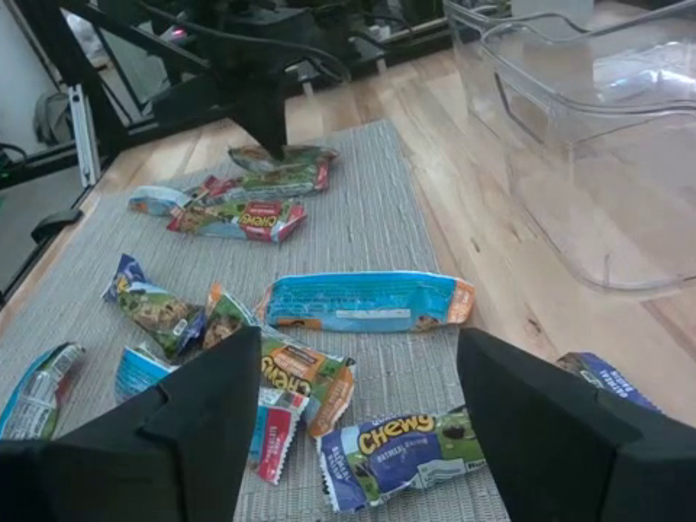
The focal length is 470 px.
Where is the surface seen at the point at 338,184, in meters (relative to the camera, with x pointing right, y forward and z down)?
(-0.009, 0.441, -0.071)

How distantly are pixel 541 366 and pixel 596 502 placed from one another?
2.5 cm

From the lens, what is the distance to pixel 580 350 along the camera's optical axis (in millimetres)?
242

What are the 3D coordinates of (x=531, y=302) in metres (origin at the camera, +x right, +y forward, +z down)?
(0.103, 0.274, 0.023)

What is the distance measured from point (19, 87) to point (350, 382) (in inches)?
166.56

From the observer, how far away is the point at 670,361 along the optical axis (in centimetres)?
22.6

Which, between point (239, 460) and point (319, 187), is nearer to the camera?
point (239, 460)

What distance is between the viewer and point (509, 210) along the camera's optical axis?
344 mm

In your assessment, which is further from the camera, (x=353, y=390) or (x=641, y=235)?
(x=641, y=235)

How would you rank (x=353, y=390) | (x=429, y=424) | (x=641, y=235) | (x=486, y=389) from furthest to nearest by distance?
1. (x=641, y=235)
2. (x=353, y=390)
3. (x=429, y=424)
4. (x=486, y=389)

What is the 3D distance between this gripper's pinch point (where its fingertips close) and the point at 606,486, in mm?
57

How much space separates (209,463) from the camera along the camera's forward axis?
0.069 metres

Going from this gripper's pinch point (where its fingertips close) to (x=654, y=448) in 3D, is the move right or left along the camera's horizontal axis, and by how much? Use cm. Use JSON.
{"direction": "right", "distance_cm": 3.4}

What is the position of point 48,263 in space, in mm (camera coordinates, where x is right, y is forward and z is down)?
(-308, 461, 2)

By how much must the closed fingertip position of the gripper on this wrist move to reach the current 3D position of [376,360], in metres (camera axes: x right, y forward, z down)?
(0.012, 0.153, 0.036)

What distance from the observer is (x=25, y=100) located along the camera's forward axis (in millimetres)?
3402

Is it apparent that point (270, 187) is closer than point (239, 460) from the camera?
No

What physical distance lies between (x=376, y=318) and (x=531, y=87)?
14.9 cm

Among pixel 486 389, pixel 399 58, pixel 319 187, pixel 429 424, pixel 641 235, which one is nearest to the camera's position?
pixel 486 389

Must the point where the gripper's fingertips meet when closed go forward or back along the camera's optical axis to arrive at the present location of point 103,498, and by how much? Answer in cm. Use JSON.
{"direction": "back", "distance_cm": 6.9}

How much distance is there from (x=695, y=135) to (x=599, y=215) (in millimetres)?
112

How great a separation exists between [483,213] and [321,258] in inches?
4.86

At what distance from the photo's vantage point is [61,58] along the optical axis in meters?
0.637

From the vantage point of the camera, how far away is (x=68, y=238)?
501 mm

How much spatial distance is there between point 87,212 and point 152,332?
0.333 meters

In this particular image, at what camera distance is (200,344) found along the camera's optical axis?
0.293m

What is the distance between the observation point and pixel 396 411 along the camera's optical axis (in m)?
0.236
